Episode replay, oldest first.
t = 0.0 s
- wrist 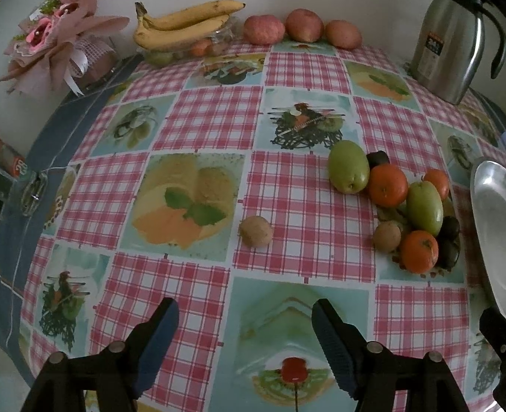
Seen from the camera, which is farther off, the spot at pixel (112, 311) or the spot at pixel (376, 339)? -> the spot at pixel (112, 311)
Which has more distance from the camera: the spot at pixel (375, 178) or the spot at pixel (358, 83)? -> the spot at pixel (358, 83)
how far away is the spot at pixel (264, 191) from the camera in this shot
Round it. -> 0.21 meters
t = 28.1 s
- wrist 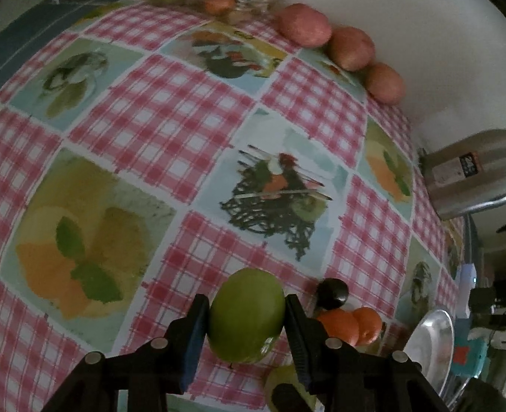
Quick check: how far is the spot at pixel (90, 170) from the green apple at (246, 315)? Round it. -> 0.15 meters
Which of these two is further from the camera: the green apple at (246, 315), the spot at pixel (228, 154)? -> the spot at pixel (228, 154)
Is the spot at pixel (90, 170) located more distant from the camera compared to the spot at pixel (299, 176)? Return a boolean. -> false
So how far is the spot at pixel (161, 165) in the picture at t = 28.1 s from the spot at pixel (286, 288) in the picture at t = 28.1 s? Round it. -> 0.13 meters
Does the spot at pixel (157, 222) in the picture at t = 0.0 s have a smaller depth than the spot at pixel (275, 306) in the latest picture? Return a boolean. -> false
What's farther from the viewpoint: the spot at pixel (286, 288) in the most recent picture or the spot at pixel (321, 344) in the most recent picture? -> the spot at pixel (286, 288) in the most recent picture
